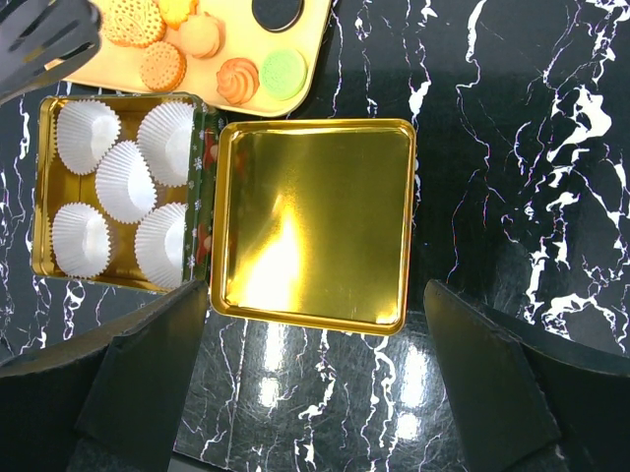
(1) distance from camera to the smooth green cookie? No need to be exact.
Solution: around 333 mm
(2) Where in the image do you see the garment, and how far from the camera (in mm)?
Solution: garment not found
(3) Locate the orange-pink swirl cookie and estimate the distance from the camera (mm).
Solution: (239, 81), 340 mm
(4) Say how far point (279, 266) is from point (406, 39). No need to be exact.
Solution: around 220 mm
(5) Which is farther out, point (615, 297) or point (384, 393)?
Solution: point (384, 393)
